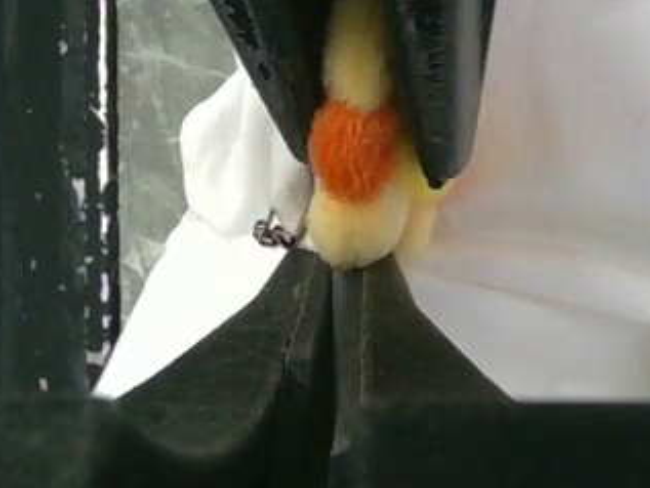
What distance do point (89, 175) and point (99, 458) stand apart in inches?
11.35

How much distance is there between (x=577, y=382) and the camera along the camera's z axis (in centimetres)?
22.3

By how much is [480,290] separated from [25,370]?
0.559 ft

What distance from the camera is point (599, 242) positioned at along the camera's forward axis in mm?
221

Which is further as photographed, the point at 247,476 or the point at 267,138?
the point at 267,138

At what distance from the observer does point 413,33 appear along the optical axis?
0.318 ft

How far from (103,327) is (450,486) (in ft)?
0.933

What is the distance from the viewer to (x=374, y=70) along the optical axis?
107 millimetres

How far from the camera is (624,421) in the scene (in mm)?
33

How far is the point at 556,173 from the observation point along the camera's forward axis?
8.85 inches

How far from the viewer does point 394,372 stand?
0.088 m

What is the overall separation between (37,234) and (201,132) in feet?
0.294

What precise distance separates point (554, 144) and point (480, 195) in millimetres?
24

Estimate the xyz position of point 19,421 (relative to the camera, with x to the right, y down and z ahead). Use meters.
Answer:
(-0.011, 0.007, 0.035)

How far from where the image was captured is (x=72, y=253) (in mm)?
314

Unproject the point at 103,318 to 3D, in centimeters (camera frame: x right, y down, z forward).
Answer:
(-7.3, 2.4, 30.6)

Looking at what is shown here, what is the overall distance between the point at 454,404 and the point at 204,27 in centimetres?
27.1

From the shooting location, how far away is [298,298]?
0.369 ft

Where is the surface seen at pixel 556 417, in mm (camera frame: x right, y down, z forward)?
(9, 6, 34)
